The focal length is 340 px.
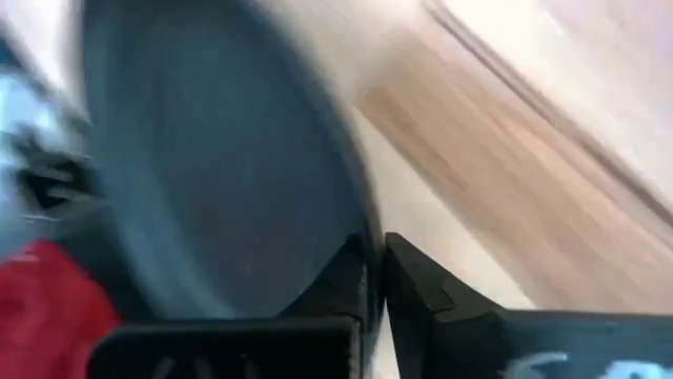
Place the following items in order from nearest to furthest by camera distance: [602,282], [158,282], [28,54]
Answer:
1. [602,282]
2. [158,282]
3. [28,54]

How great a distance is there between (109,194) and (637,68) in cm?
22.1

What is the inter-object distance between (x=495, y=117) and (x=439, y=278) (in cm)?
5.4

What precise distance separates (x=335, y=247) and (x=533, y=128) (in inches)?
2.85

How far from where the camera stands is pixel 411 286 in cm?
7.0

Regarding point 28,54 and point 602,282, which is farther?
point 28,54

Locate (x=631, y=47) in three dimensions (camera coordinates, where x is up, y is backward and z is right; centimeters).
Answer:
(3.3, -7.7, 6.7)

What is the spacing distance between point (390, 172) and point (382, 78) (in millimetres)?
33

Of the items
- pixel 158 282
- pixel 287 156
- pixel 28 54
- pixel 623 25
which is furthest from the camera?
pixel 28 54

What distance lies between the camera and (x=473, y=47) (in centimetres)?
9.6

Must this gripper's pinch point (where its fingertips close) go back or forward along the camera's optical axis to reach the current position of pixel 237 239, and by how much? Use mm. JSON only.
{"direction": "forward", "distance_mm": 39}

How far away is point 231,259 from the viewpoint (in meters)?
0.152

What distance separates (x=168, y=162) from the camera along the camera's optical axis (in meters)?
0.160

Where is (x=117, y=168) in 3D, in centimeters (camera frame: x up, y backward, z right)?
(1.1, -17.7, -11.8)

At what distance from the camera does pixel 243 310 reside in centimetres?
15.2

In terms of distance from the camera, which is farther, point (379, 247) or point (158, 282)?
point (158, 282)

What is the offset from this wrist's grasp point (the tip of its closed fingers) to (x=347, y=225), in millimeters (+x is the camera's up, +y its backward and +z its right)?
(6, -9, -8)

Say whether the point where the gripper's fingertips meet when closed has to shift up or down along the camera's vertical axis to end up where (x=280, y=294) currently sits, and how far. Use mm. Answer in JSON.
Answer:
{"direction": "down", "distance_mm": 24}

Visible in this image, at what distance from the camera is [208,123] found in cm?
14.2

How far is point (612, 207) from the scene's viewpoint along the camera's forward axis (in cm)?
9.1

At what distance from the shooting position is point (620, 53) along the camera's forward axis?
0.258ft

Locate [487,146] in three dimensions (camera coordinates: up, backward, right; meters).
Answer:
(0.013, -0.104, 0.045)

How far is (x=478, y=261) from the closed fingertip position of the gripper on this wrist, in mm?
40

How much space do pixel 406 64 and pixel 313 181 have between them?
0.050 m

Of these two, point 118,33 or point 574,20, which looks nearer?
point 574,20

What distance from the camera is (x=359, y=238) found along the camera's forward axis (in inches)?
3.96

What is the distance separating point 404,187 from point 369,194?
0.045 feet
